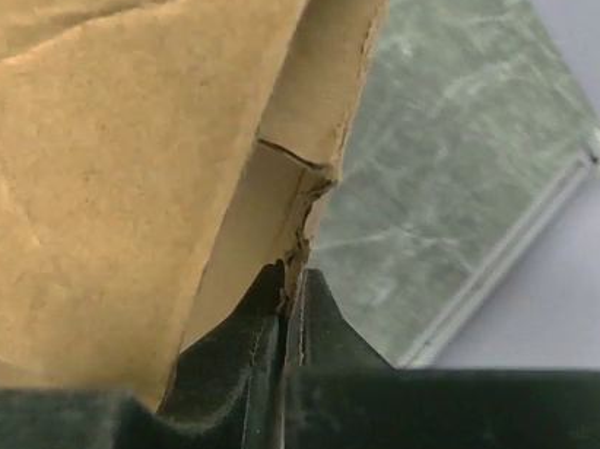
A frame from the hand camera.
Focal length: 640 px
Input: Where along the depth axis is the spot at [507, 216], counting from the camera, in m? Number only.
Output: 0.610
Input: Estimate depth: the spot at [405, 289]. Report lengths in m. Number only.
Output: 0.571
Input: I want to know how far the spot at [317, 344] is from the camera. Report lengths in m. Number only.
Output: 0.093
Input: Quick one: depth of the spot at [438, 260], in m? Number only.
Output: 0.583
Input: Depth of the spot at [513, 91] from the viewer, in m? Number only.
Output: 0.599
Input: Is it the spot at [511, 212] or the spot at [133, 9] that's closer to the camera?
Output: spot at [133, 9]
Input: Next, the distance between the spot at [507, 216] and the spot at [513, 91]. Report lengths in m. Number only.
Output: 0.121
